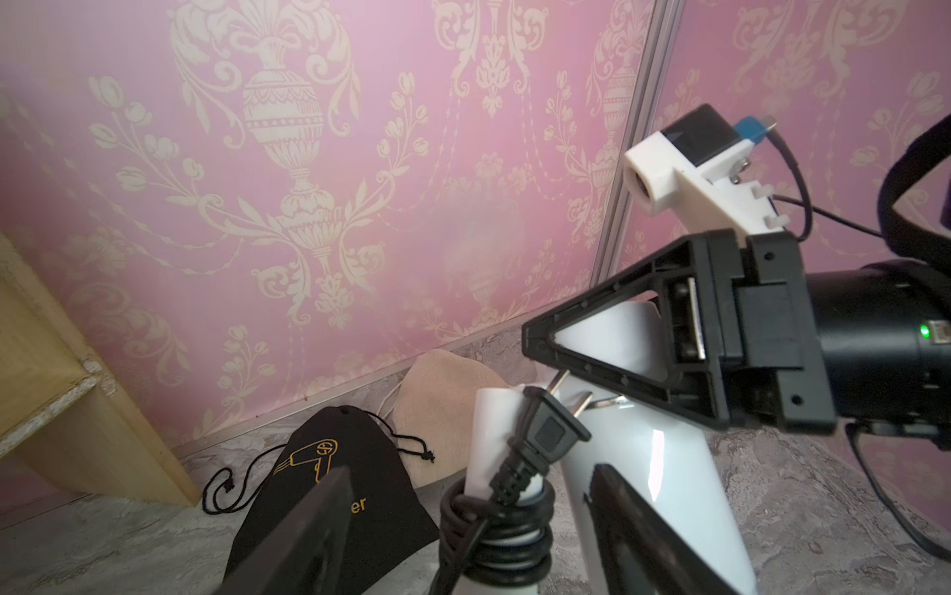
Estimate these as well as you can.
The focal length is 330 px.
the black plug at <550, 430> side relative to gripper (left/right) = Right
the beige pouch sideways correction = 41 millimetres left
measured depth of the beige pouch = 498 millimetres
